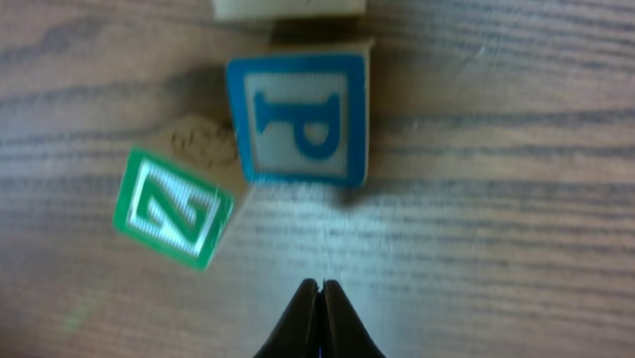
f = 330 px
I want to know how far pixel (224, 216) is from the camera.
[A] 4.2 centimetres
[B] 8.8 centimetres
[B]
Depth estimate for pixel (401, 311), please.
[A] 8.1 centimetres
[B] 21.7 centimetres
[C] 13.2 centimetres
[D] 35.5 centimetres
[C]
From where the camera stands, is pixel (11, 284) or pixel (84, 165) closer?
[A] pixel (84, 165)
[B] pixel (11, 284)
[A]
I want to know how far pixel (69, 23) is from the camera.
[A] 15.1 centimetres
[B] 4.7 centimetres
[C] 10.3 centimetres
[D] 7.0 centimetres
[C]
How far apart are pixel (84, 165) and pixel (224, 216) in real space, point to point?
[A] 12.0 centimetres
[B] 29.9 centimetres
[C] 18.9 centimetres
[D] 7.6 centimetres
[D]
How far is pixel (451, 244) from where the picture was taken?
[A] 2.4 centimetres
[B] 11.6 centimetres
[C] 5.3 centimetres
[B]
Guess how far pixel (139, 81) is from the lens.
[A] 50.0 centimetres
[B] 10.8 centimetres
[C] 23.2 centimetres
[B]
